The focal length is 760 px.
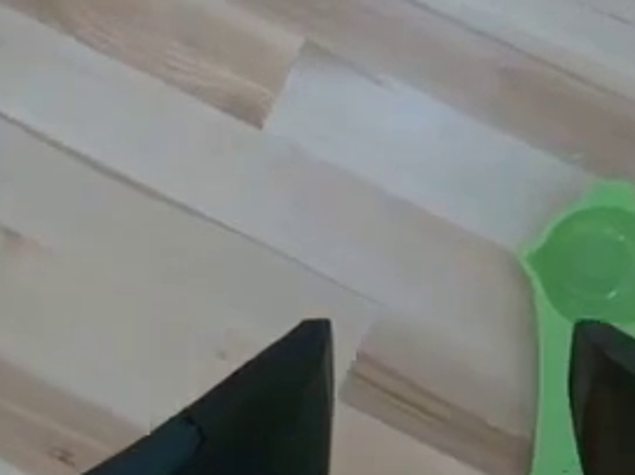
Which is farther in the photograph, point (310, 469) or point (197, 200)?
point (197, 200)

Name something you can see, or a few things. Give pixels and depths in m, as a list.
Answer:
- small green cup (603, 256): 0.294 m

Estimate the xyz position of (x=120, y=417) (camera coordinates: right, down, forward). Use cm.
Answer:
(-8.3, 7.7, 33.4)

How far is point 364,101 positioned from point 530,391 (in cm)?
14.1

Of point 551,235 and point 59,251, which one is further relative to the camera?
point 59,251

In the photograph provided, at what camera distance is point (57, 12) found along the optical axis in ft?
1.134

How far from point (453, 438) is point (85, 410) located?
6.22 inches

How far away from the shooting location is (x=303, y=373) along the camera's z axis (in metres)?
0.086

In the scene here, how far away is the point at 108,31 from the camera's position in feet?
1.122

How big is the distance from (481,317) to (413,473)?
0.071 meters

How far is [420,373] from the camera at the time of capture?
317mm

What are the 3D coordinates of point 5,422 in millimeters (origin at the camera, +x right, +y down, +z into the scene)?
(-134, 80, 341)

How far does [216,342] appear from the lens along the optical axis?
0.329m

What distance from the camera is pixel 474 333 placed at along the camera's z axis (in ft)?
1.030

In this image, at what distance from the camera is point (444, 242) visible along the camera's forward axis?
12.49 inches

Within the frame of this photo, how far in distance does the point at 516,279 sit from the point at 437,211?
1.73 inches

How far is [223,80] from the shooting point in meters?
0.334

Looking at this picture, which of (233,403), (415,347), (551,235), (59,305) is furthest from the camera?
(59,305)
